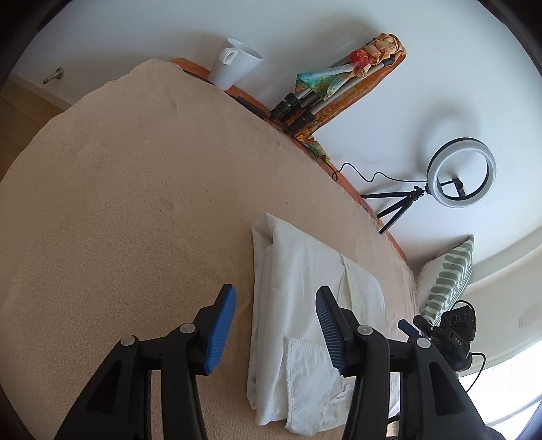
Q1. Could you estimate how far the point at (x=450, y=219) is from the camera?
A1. About 64.1 centimetres

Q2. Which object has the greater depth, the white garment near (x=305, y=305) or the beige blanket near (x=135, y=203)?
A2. The white garment

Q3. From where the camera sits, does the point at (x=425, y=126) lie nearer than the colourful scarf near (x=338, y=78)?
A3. No

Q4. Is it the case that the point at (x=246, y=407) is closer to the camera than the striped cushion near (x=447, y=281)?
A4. Yes

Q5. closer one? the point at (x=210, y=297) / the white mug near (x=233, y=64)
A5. The point at (x=210, y=297)

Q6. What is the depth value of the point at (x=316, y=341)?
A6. About 18.5 centimetres

